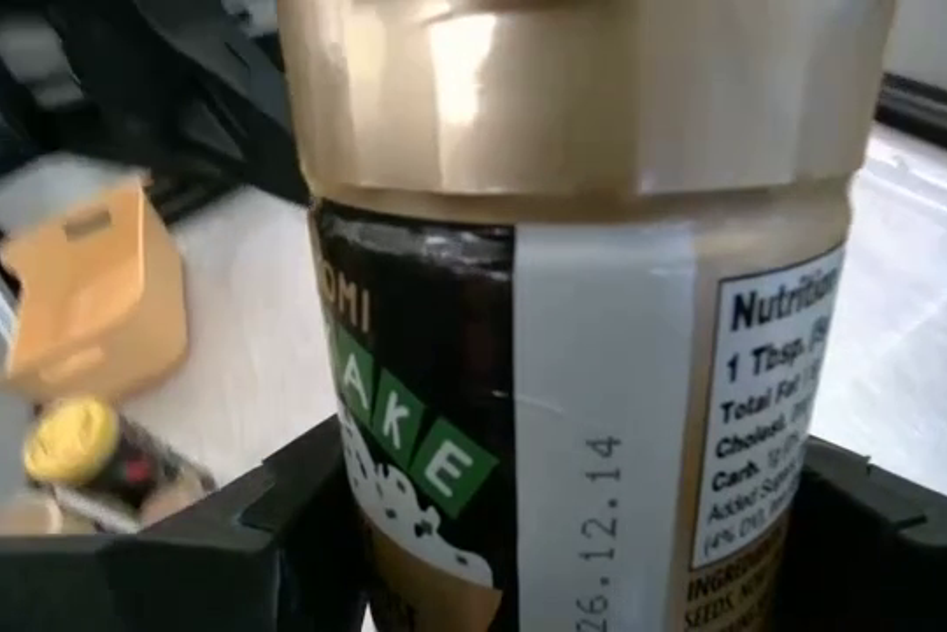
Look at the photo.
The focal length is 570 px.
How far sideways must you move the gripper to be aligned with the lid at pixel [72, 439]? Left by 24.9 cm.
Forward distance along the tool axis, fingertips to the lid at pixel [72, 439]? About 17.4 cm.
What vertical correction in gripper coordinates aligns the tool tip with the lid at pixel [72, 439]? Down by 11.9 cm.
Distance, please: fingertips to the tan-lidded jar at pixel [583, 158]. About 6.9 cm.
